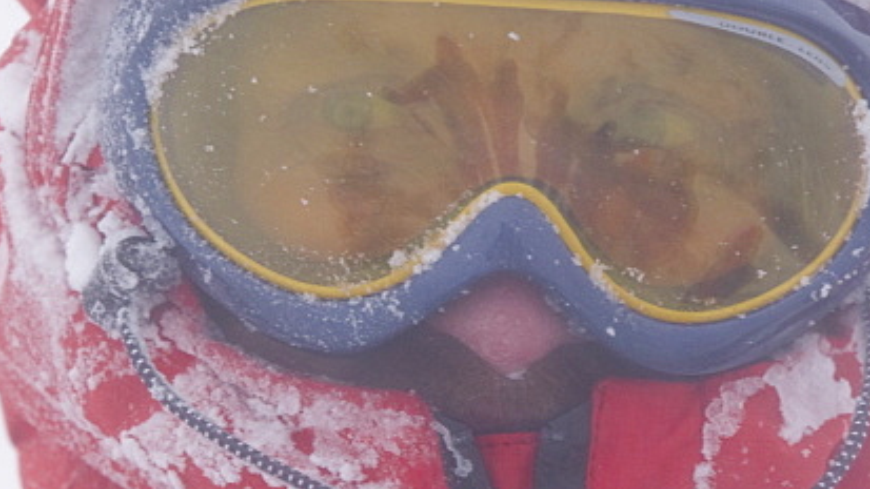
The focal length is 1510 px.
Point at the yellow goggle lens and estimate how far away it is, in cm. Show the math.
Position in the image: (512, 116)
Opposite edges: (152, 116), (866, 161)
Apparent size = sqrt((866 - 152)^2 + (161 - 116)^2) = 715 px
Physical size: about 16.7 cm
Depth = focal length * physical size / apparent size = 1510 * 16.7 / 715 = 35.3 cm
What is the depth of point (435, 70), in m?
0.35
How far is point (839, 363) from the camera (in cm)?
35.7
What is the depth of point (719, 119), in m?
0.35
